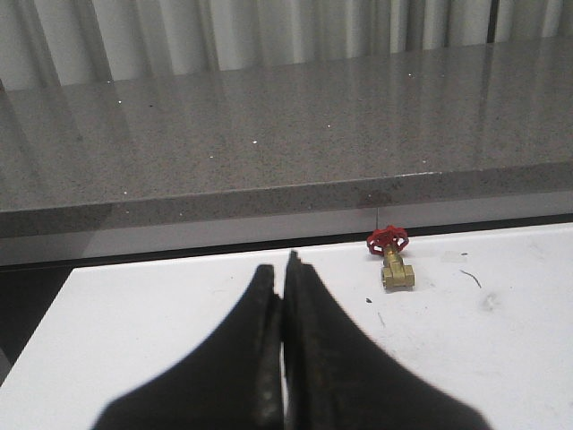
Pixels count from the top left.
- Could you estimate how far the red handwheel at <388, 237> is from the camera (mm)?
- Close to 540 millimeters.
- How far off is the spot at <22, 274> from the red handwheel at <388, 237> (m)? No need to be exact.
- They're about 0.50 meters apart.
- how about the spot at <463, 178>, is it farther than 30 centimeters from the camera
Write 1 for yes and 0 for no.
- 1
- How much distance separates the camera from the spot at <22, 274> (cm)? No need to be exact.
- I'd estimate 62 centimeters.
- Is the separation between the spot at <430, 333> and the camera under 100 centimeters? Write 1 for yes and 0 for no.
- 1
